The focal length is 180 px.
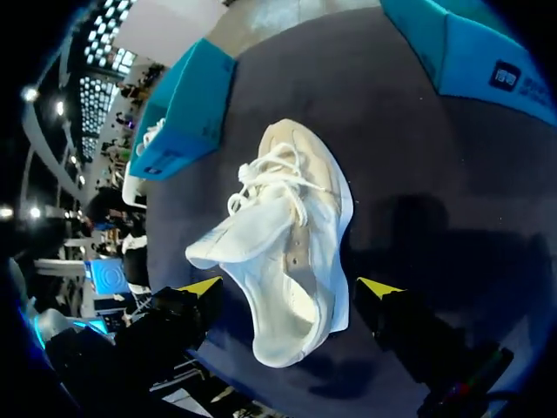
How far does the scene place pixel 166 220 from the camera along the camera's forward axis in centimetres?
48.9

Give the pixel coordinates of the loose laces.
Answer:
[271, 178]

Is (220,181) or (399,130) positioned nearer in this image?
(399,130)

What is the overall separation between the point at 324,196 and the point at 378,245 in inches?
3.57

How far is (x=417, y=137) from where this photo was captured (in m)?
0.173

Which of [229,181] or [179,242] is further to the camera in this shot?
[179,242]

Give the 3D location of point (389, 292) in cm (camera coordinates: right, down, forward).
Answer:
(5.1, 4.1, 7.9)

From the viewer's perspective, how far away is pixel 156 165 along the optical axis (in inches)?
15.34

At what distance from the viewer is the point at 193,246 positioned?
0.359ft

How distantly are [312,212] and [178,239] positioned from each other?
0.432m

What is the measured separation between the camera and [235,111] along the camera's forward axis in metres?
0.339

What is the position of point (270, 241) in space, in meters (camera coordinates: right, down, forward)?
(-0.013, 0.018, 0.116)

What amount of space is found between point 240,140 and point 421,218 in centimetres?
32.2

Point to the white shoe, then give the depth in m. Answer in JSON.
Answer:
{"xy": [287, 236], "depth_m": 0.134}

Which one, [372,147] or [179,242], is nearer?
[372,147]

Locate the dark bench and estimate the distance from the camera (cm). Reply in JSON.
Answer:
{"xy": [409, 174], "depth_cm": 18.0}

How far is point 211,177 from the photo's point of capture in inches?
14.23

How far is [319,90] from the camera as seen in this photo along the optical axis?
242 mm

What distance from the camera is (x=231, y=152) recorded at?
332 millimetres

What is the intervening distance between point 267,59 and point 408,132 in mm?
350
